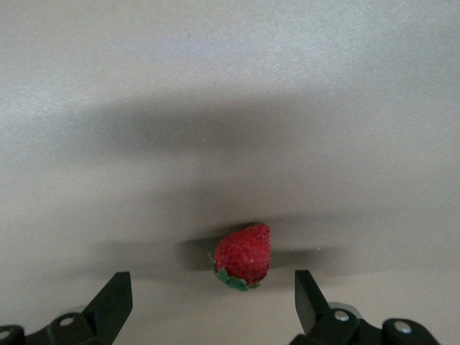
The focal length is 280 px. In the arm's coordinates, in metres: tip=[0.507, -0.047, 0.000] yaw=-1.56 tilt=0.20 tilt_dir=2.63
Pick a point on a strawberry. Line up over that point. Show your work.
Strawberry: at (240, 260)
Going straight down, the gripper lands at: (215, 266)
Gap right in the image ≈ 0.017 m
Gap up in the image ≈ 0.021 m
Image right, in the arm's axes = (cos(yaw), sin(yaw)) = (cos(-1.56), sin(-1.56)) = (0.011, -1.000)
Image up, in the arm's axes = (-sin(yaw), cos(yaw)) = (1.000, 0.011)
Move = gap right · image right + gap up · image up = 0.017 · (0.011, -1.000) + 0.021 · (1.000, 0.011) = (0.021, -0.017) m
Goal = tip + move = (0.507, -0.047) + (0.021, -0.017) = (0.528, -0.064) m
Distance to move = √(0.021² + (-0.017)²) = 0.027 m
Lined up before the move (within 0.02 m)? 0.027 ≥ 0.02, so no
